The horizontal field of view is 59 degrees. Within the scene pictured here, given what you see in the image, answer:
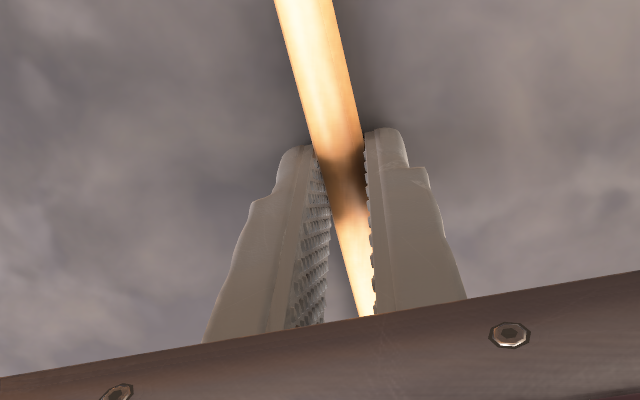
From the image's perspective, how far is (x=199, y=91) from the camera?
0.178 m

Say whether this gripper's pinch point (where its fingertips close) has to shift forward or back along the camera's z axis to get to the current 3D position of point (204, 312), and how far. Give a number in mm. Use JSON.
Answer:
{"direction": "forward", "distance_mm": 31}

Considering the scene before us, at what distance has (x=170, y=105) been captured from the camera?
0.592 ft

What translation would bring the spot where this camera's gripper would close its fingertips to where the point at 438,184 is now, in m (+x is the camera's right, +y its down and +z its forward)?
(0.031, 0.004, 0.003)

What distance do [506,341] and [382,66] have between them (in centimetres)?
12.1

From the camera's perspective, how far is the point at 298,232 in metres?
0.128

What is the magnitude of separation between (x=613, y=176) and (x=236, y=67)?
0.126 m

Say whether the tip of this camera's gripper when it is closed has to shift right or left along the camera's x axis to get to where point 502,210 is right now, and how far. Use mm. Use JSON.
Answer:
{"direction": "right", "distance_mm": 53}

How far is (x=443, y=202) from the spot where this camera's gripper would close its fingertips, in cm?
3.5

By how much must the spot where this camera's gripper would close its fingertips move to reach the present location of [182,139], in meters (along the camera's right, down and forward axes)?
(-0.054, -0.010, 0.000)

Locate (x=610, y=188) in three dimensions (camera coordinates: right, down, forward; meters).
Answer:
(0.096, -0.004, 0.186)

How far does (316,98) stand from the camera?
16.1 centimetres

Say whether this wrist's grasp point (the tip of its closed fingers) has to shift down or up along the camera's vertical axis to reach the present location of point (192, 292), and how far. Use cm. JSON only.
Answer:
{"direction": "down", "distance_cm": 4.4}

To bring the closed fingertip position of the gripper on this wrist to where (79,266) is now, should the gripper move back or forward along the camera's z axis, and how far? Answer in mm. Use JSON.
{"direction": "forward", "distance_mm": 24}

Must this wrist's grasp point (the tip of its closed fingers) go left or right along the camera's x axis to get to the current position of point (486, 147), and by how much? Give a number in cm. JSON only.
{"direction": "right", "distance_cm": 4.5}

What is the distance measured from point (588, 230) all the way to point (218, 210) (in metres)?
0.128

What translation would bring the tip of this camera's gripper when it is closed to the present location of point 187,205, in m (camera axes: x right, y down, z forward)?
(-0.055, 0.011, 0.011)

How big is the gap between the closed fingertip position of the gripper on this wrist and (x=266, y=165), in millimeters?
27

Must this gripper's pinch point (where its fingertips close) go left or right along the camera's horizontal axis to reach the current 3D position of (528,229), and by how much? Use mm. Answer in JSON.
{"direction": "right", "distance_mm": 63}

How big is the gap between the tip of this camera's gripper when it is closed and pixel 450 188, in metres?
0.035
